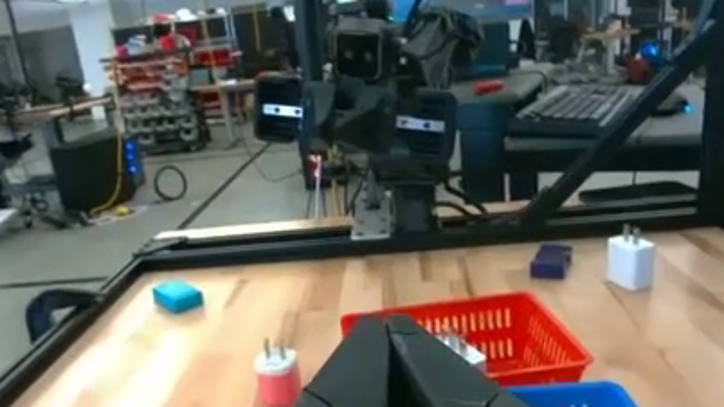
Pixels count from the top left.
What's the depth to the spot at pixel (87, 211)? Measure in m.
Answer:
3.764 metres
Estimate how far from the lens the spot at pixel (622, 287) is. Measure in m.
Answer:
0.586 metres
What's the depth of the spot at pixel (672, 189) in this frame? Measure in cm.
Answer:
82.5 centimetres
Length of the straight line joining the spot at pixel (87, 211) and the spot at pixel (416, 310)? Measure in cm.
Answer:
379.7 centimetres
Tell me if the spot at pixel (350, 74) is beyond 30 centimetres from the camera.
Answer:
yes
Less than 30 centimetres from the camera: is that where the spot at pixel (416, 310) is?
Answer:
no
